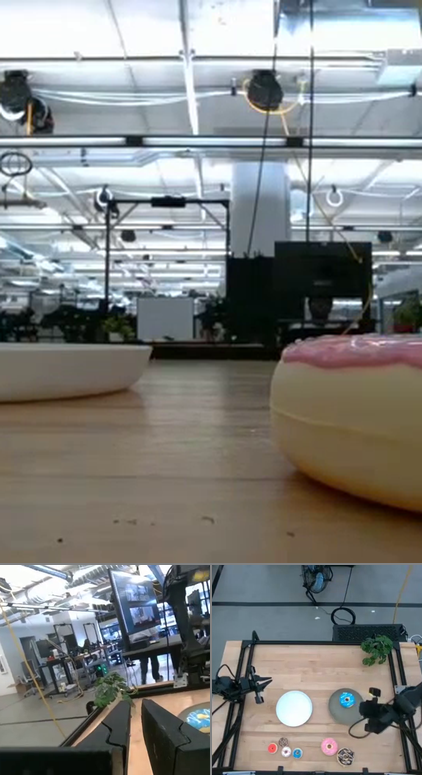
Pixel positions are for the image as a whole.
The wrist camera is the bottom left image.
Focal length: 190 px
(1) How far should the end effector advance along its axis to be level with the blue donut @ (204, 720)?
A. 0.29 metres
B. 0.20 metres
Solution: A.
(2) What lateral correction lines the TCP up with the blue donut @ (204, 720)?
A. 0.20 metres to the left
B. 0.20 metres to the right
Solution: B.
